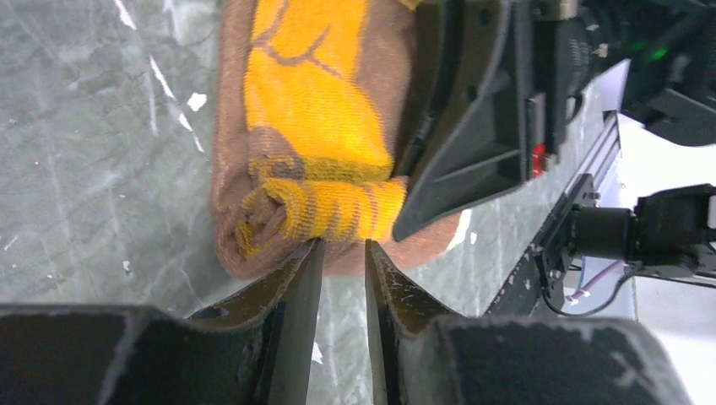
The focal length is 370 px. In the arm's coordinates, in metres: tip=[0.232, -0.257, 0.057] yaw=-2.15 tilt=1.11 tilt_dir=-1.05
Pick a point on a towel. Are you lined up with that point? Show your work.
Towel: at (317, 62)
Going straight down, the gripper lands at: (326, 245)
Offset right in the image ~ 0.007 m (measured in the arm's xy plane; from this camera angle, the point appears left of the landing spot)
Offset up in the image ~ 0.088 m
Image right, in the arm's axes = (cos(yaw), sin(yaw)) = (cos(-2.15), sin(-2.15)) = (-0.547, -0.837)
Image up, in the arm's axes = (-sin(yaw), cos(yaw)) = (0.837, -0.547)
Move = offset right * image right + offset up * image up = 0.007 * (-0.547, -0.837) + 0.088 * (0.837, -0.547) = (0.070, -0.054) m
Target = tip + move = (0.232, -0.257) + (0.070, -0.054) = (0.302, -0.311) m
Distance to move = sqrt(0.070**2 + (-0.054)**2) = 0.088 m
Lined up (within 0.02 m)? 0.088 >= 0.02, so no
